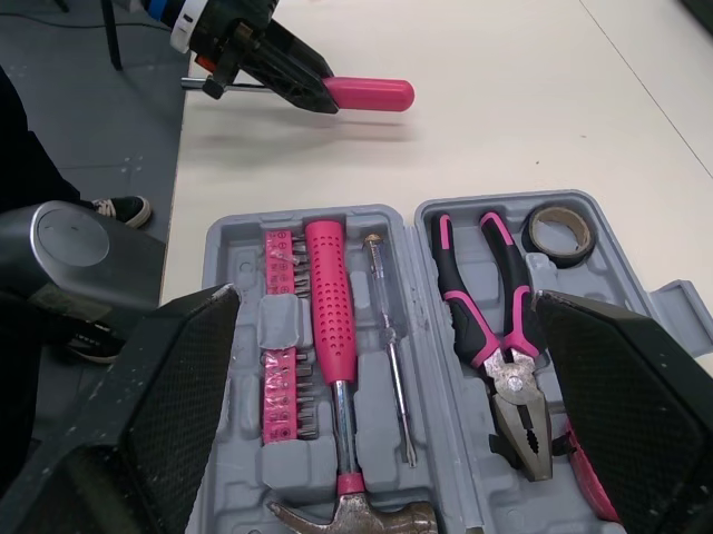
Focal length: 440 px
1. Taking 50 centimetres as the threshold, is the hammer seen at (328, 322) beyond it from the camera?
Nope.
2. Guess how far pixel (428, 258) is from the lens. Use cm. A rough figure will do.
Around 25 centimetres.
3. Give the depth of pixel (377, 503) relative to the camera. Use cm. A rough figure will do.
Around 19 centimetres.
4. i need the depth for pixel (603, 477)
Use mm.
Around 78 millimetres.
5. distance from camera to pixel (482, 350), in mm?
Around 226 millimetres.
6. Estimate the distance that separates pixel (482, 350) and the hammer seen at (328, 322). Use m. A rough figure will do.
Around 0.08 metres.
